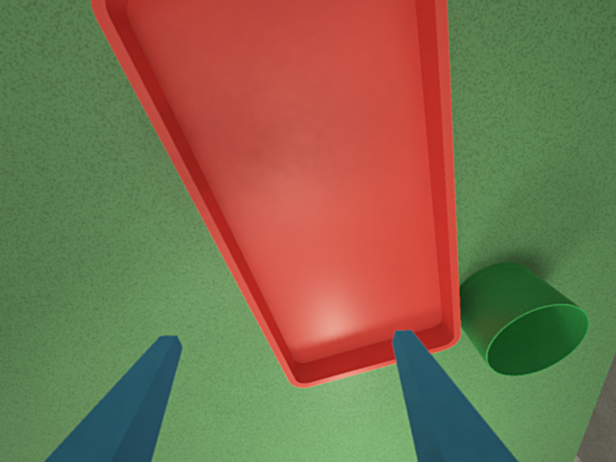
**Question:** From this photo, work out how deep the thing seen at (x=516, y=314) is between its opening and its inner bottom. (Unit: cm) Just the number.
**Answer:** 6.2

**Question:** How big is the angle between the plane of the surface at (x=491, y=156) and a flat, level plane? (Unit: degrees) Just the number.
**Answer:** 0

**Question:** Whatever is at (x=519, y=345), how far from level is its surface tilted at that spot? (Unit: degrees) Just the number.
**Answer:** 89

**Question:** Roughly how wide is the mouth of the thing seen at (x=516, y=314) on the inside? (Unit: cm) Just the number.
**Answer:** 9.5

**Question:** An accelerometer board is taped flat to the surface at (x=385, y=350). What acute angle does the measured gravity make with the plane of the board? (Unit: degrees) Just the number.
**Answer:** 0

